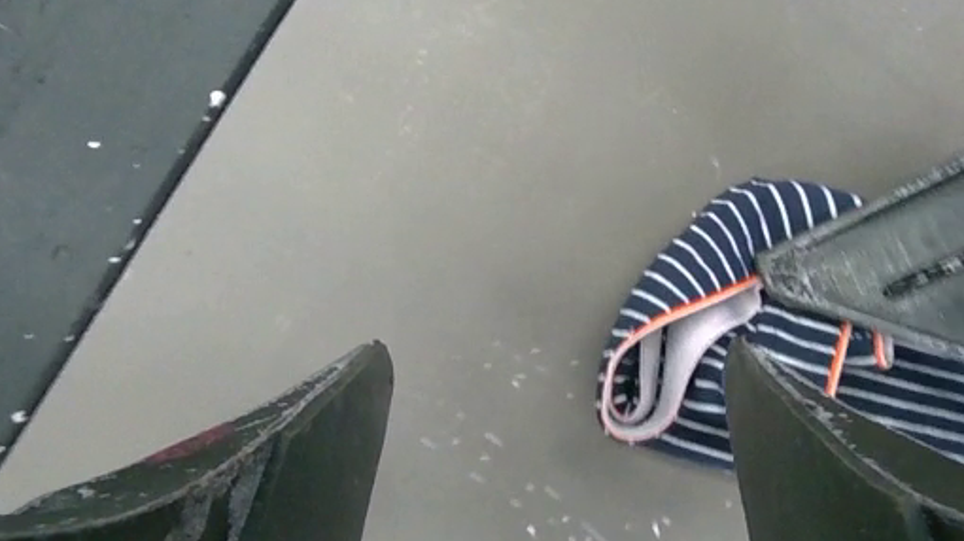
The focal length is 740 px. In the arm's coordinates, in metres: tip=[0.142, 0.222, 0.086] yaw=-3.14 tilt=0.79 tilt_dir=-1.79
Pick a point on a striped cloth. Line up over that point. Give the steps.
Striped cloth: at (698, 299)
Going straight down, the gripper lands at: (503, 303)
Error right in the image: about 0.055 m
Error up in the image: about 0.003 m
Image right, in the arm's axes = (cos(yaw), sin(yaw)) = (cos(-3.14), sin(-3.14)) = (-1.000, -0.002)
Image up, in the arm's axes = (-sin(yaw), cos(yaw)) = (0.002, -1.000)
Move = error right * image right + error up * image up = 0.055 * (-1.000, -0.002) + 0.003 * (0.002, -1.000) = (-0.055, -0.003) m
Goal = tip + move = (0.142, 0.222) + (-0.055, -0.003) = (0.087, 0.219) m
Length of the move = sqrt((-0.055)^2 + (-0.003)^2) = 0.055 m
Lined up before the move (within 0.02 m)? 0.055 >= 0.02, so no
